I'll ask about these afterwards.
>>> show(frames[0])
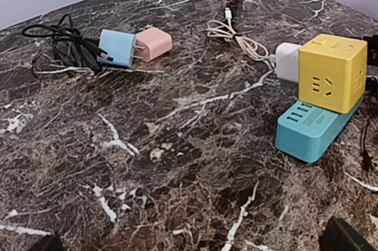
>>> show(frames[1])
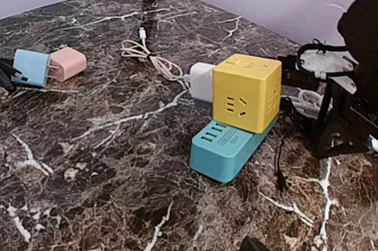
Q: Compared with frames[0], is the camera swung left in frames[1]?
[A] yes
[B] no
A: B
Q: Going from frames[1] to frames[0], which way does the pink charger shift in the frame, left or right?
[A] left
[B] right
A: B
